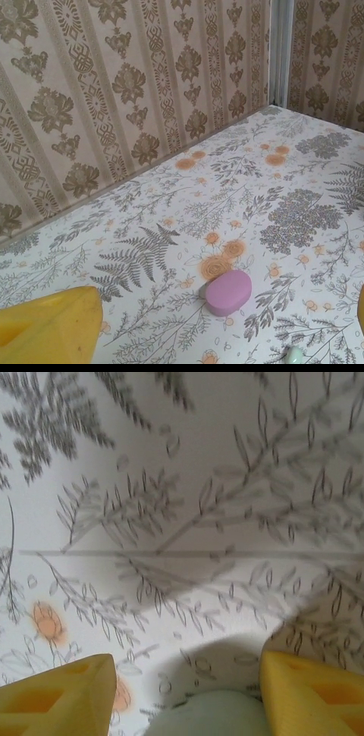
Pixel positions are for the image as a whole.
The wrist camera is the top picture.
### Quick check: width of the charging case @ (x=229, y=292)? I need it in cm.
5.9 cm

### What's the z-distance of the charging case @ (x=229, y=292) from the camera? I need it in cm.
35.5 cm

